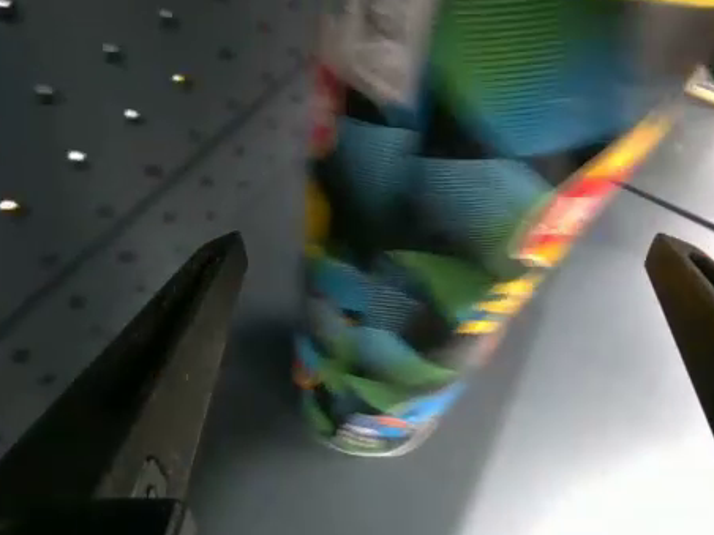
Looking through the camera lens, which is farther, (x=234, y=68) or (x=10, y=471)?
(x=234, y=68)

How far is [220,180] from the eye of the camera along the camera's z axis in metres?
0.26

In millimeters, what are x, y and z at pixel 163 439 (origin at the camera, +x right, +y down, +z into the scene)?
(-30, 27, 84)

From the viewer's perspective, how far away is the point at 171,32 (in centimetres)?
18.9

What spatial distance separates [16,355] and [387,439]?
0.14 m

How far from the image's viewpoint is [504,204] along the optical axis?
0.09m

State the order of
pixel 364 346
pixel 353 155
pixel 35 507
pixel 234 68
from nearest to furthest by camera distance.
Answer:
pixel 35 507, pixel 353 155, pixel 364 346, pixel 234 68

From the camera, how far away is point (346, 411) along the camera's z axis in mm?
186

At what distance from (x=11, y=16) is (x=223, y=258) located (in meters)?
0.09

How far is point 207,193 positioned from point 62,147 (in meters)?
0.09

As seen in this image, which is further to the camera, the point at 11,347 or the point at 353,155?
the point at 11,347

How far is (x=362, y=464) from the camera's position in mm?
215

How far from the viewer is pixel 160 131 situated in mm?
206

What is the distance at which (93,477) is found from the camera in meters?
0.07

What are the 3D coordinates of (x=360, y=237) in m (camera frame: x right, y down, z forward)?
(0.001, -0.007, 0.115)

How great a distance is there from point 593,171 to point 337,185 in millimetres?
51

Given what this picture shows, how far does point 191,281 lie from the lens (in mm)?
106

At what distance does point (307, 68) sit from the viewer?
28.3cm

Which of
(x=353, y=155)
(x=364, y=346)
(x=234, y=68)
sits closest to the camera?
(x=353, y=155)

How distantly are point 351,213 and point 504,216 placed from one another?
0.03 meters

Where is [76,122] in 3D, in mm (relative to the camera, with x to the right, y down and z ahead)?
(-88, -46, 171)

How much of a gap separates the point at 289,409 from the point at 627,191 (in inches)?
10.66

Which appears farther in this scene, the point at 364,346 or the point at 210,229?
the point at 210,229
